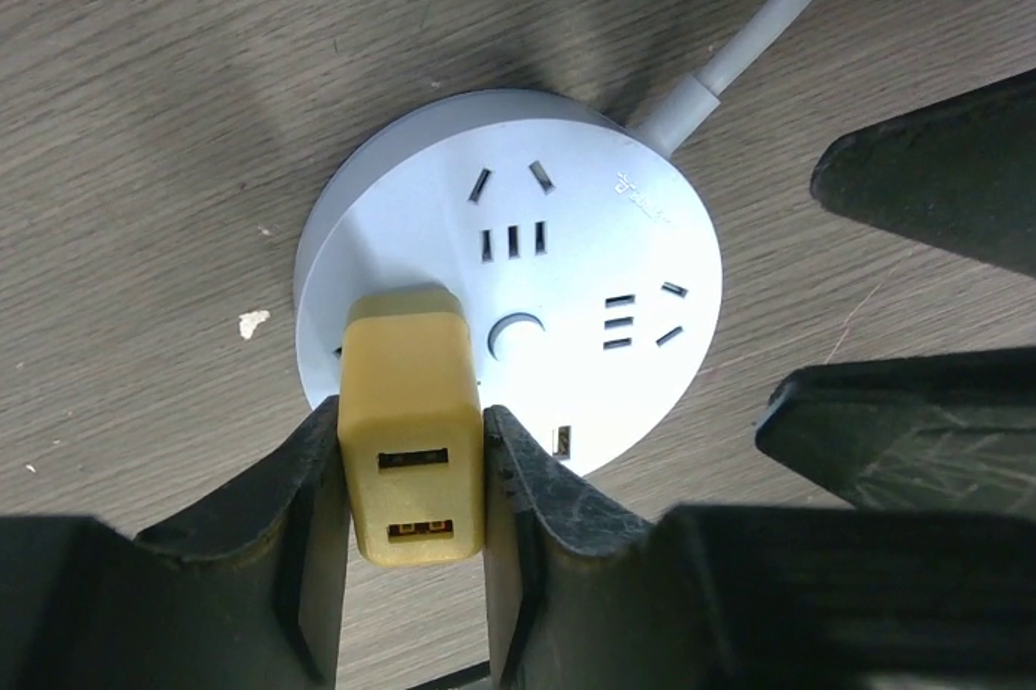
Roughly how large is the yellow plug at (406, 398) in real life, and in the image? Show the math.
Actual span ~ 5.7 cm
Edges: (397, 293), (422, 563)
Apparent span = sqrt((422 - 397)**2 + (563 - 293)**2) = 271 px
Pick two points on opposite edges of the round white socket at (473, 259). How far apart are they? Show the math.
Actual span ~ 10.5 cm
Edges: (311, 218), (715, 322)
Apparent span = sqrt((715 - 311)**2 + (322 - 218)**2) = 417 px
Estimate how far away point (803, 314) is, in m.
0.208
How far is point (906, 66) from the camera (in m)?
0.170
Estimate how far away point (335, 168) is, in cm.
16.0
